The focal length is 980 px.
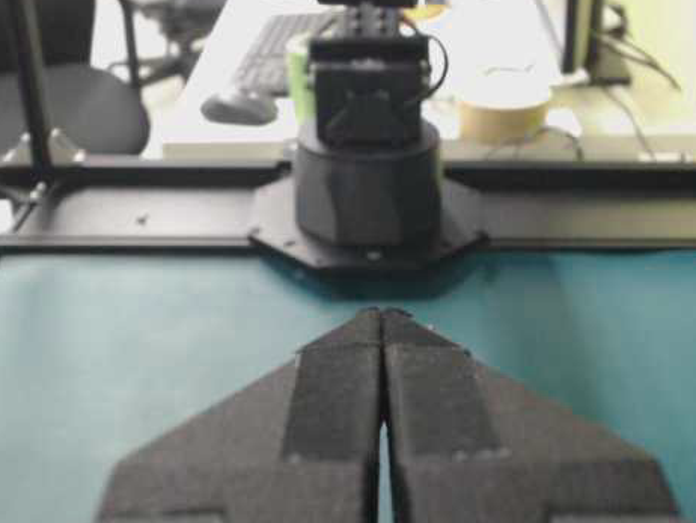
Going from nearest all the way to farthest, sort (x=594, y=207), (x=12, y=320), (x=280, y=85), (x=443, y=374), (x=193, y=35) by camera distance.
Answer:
1. (x=443, y=374)
2. (x=12, y=320)
3. (x=594, y=207)
4. (x=280, y=85)
5. (x=193, y=35)

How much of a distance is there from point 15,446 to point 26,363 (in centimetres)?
8.2

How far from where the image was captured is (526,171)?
2.602 feet

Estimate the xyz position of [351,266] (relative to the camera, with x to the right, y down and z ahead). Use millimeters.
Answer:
(3, 3, 644)

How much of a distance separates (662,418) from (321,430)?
44.9cm

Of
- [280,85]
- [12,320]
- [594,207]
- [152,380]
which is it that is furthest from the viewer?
[280,85]

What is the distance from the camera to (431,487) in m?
0.089

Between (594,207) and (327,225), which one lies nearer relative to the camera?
(327,225)

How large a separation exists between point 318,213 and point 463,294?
4.44 inches

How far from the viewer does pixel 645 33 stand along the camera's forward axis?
4.629 ft

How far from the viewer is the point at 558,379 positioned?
1.790 ft

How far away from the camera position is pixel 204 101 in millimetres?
1078

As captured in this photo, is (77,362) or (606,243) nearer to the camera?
(77,362)

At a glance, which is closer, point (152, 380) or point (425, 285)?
point (152, 380)

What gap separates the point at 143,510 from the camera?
0.266ft

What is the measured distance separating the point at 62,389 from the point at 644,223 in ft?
1.409

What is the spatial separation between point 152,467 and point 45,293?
23.64 inches

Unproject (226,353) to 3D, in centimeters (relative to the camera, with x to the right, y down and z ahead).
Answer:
(-7.3, 5.5, 59.0)

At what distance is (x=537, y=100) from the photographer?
0.976m

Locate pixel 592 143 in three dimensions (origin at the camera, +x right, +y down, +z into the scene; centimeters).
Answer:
(25.4, -12.2, 101.6)

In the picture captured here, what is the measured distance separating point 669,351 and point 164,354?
0.300 meters

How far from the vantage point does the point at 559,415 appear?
0.343ft

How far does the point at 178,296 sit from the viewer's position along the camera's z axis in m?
0.653
